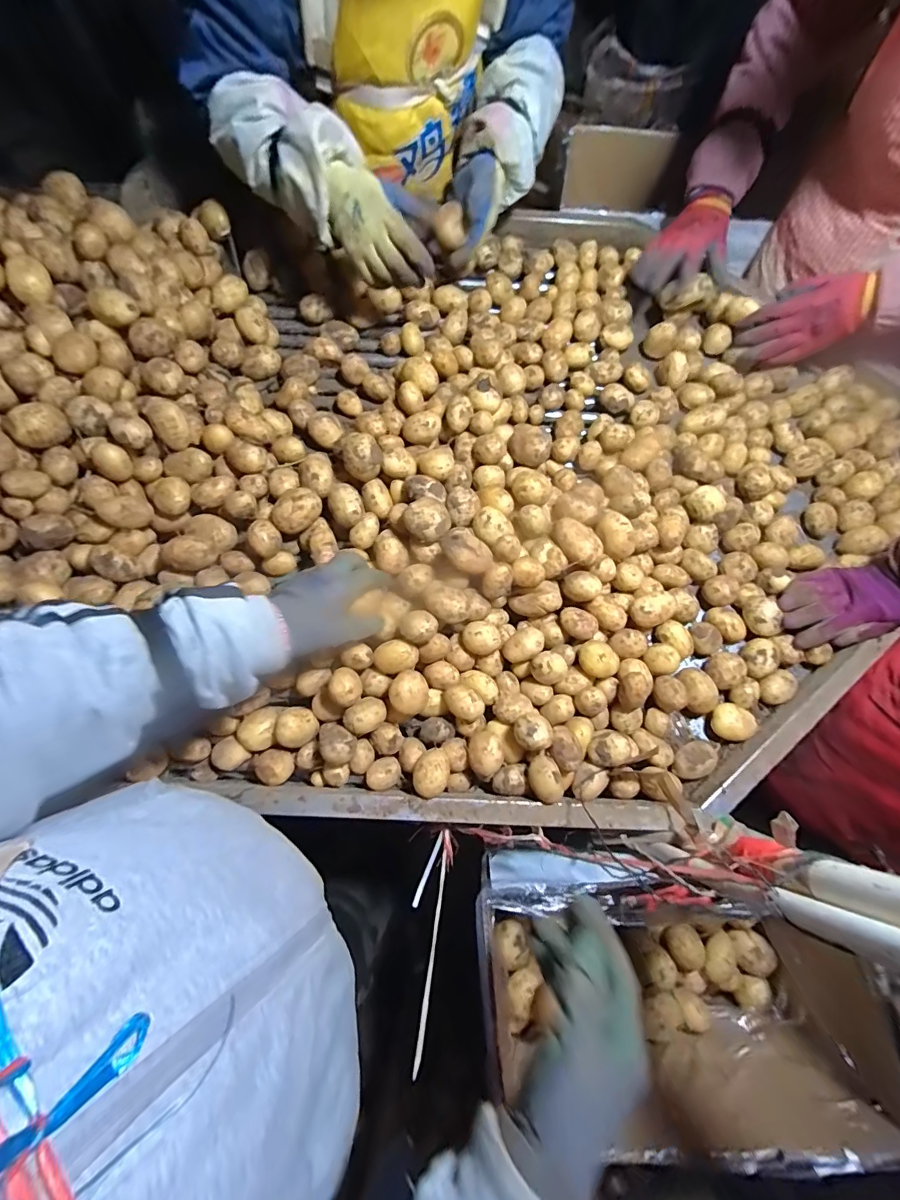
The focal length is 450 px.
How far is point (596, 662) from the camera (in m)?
0.546
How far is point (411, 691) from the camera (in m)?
0.515
